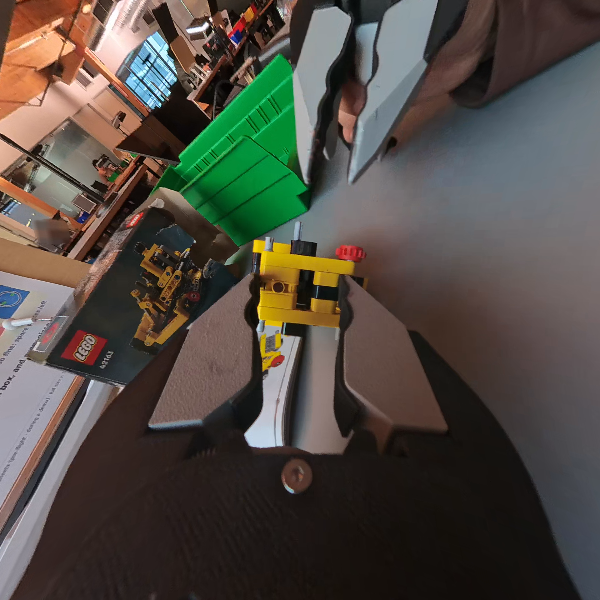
- What depth would a depth sensor at the camera report for the surface at 589,193? Roughly is fine.
- 13 centimeters.
- Say the depth of the surface at 311,67. Roughly is fine.
- 14 centimeters.
- What's the distance from my viewpoint to the surface at 135,14? Roughly is fine.
- 484 centimeters.
- Is the surface at 382,119 further away from the camera than the surface at 479,89?
- Nope.
- How much distance separates the camera from the surface at 126,327? Roughly is fine.
- 20 centimeters.
- How far are the surface at 382,119 and the surface at 311,67 from each other? Roughly is fine.
- 5 centimeters.
